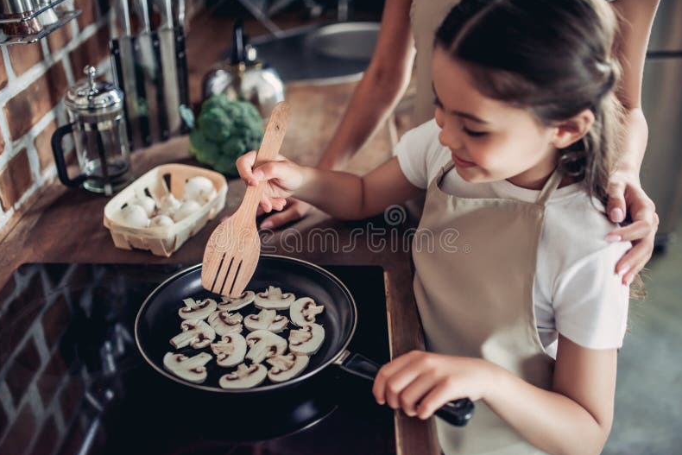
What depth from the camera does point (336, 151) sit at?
50.1 inches

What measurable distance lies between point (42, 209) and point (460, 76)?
2.77 feet

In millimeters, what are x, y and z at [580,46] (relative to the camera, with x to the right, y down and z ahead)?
(269, -204, 729)

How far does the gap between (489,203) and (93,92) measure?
2.38 ft

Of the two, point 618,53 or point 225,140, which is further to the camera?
point 225,140

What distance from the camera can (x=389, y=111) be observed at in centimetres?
132

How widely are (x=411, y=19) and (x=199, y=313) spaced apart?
0.67 meters

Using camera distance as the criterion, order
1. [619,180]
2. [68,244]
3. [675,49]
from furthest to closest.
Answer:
[675,49] > [68,244] > [619,180]

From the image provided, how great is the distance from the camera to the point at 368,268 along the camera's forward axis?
103 cm

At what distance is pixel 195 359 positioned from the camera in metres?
0.85

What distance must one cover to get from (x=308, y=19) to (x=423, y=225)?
1666 millimetres

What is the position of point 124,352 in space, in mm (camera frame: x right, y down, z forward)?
(-288, 167, 864)

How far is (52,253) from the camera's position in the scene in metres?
1.09

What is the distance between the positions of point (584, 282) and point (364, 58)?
1.46m

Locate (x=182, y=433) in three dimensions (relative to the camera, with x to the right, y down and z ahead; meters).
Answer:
(-0.18, 0.23, 0.73)

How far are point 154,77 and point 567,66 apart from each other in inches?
37.7

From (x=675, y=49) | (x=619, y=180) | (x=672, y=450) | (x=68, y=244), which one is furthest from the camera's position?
(x=675, y=49)

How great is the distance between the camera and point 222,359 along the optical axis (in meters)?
0.85

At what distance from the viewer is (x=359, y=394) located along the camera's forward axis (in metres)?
0.79

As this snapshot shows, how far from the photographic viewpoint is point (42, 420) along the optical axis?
751 millimetres

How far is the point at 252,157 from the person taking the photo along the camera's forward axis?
39.6 inches

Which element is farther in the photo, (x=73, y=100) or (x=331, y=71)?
(x=331, y=71)

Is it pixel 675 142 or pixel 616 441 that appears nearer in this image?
pixel 616 441
